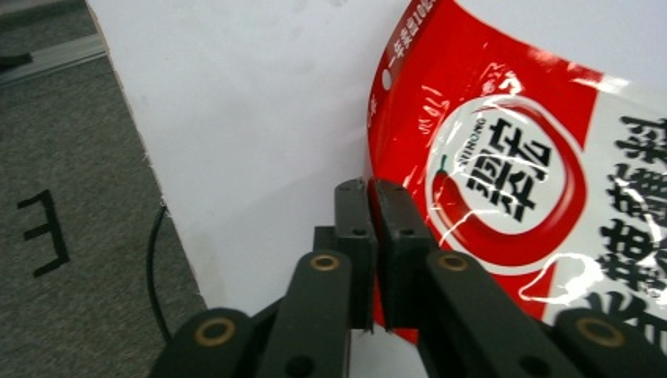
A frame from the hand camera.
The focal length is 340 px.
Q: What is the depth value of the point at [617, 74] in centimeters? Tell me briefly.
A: Depth: 17.3 centimeters.
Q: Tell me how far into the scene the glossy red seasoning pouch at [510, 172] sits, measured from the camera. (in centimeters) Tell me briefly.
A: 13.7 centimeters from the camera.
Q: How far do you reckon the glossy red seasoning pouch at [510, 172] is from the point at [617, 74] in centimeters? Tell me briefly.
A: Just about 9.7 centimeters.
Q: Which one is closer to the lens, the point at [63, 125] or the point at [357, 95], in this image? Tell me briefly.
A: That's the point at [357, 95].
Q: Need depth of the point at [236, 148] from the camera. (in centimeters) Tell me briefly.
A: The depth is 14.3 centimeters.
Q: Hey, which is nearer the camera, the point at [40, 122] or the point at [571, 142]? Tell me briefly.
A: The point at [571, 142] is nearer the lens.
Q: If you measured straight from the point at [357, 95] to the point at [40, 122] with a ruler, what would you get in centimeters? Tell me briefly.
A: Roughly 105.3 centimeters.
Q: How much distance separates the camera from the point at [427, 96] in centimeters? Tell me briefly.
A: Estimated at 14.7 centimeters.
